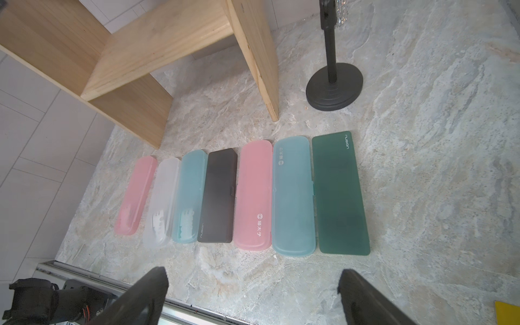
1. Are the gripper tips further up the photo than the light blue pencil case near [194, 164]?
No.
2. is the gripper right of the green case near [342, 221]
no
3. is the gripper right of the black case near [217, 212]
yes
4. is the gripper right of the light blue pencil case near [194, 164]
yes
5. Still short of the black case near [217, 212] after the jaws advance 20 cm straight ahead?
yes
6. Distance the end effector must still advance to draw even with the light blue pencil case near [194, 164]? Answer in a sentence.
Along the tool axis, the light blue pencil case near [194, 164] sits beyond the tool tip by 36.7 cm.
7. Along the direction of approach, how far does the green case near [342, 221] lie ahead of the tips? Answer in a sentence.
The axial distance from the jaws to the green case near [342, 221] is 16.4 cm.
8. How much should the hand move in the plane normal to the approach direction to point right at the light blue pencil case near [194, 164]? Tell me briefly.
It's 15.5 cm left and 10.6 cm down.
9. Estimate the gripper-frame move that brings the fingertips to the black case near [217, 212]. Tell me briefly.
It's 7.6 cm left, 15.5 cm down and 24.5 cm forward.
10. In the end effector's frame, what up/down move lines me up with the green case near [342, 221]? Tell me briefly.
Move the gripper 10.7 cm down.
